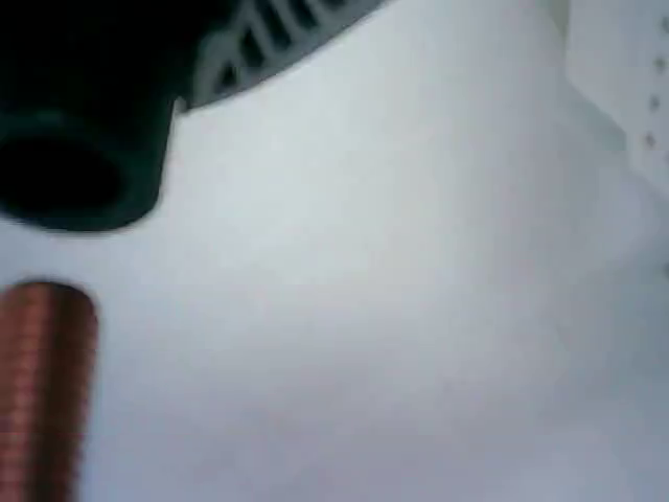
Question: Roughly how far is point (348, 417) from point (376, 478) in the actual scene? Use centimeters. Just the number.
Answer: 3.2

Question: Depth estimate for point (348, 417), please. Use centimeters. Just the number.
Answer: 25.2

Question: Estimate depth: point (410, 442). Use centimeters. Just the number.
Answer: 24.4

Question: Are the camera and point (341, 411) separated by more than 40 cm? Yes or no?
Answer: No

Question: How far into the scene is point (376, 478), counting from the camera? Use centimeters. Just the number.
Answer: 23.5

Question: How far would I have to move to get from point (410, 442) to point (341, 411) in a straight line? Use centimeters. Just the number.
Answer: 3.8

